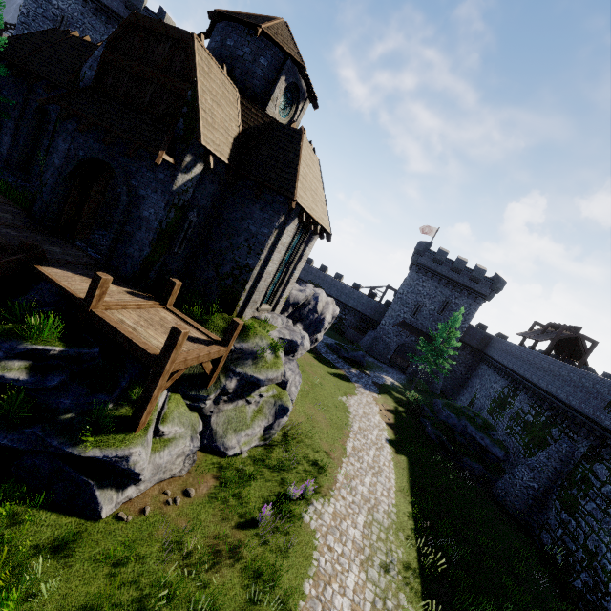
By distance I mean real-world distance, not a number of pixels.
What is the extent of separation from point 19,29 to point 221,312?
36589 mm

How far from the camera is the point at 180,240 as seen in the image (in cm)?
1279

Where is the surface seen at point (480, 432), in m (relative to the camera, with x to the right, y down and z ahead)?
(13.31, 9.68, 23.20)

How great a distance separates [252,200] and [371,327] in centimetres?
3703

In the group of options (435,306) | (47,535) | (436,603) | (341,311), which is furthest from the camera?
(341,311)

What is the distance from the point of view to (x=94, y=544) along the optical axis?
7164mm

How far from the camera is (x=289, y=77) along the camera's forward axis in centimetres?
1493

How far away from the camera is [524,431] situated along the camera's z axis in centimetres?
2455

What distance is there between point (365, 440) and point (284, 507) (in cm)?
916

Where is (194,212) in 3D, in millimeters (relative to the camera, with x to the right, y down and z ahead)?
(-4625, -3870, 12703)

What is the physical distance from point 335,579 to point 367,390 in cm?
1891

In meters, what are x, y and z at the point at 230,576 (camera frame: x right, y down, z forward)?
(-1.95, 7.05, 7.95)

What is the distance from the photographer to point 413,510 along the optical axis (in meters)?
14.7

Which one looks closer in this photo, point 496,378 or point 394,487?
point 394,487

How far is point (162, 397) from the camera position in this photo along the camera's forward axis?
9773 mm

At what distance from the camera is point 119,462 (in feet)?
25.9

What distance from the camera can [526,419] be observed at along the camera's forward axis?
992 inches

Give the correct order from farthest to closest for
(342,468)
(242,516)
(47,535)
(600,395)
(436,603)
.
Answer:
(600,395) → (342,468) → (436,603) → (242,516) → (47,535)

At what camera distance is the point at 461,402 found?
40.3 metres

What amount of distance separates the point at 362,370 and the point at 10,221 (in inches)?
1124

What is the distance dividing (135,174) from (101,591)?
482 inches

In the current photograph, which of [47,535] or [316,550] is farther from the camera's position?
[316,550]
